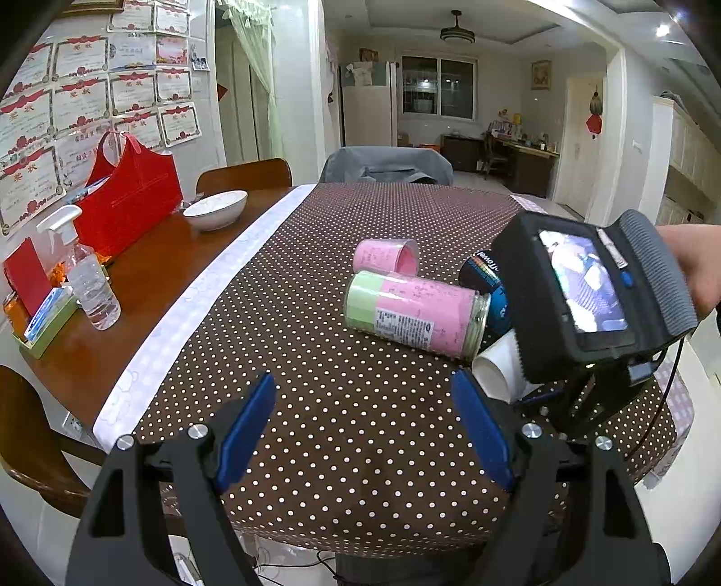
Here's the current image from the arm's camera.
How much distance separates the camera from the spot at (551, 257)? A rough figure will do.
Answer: About 10 cm.
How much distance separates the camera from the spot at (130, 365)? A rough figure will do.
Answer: About 25 cm.
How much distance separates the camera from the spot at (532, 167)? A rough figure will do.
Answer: About 288 cm.
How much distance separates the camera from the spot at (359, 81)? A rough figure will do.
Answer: About 272 cm.
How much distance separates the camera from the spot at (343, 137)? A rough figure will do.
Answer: About 316 cm.
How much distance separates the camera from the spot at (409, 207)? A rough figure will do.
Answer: About 59 cm.
